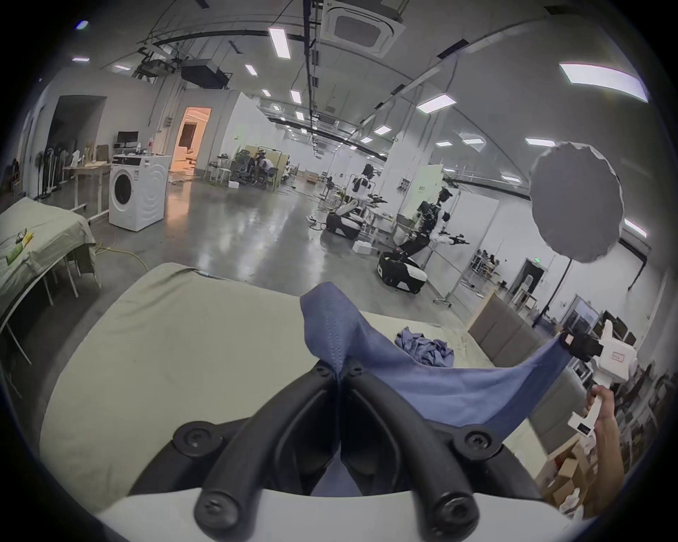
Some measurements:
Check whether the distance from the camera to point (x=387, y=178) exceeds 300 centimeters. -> Yes
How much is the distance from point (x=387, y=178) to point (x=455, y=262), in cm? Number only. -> 387
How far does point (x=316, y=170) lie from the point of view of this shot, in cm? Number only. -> 699
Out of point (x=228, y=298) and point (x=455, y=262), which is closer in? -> point (x=228, y=298)
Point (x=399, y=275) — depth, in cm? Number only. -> 259
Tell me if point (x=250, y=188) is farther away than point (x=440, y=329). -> Yes
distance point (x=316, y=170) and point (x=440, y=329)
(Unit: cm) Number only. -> 736
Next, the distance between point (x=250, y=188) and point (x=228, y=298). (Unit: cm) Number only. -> 582
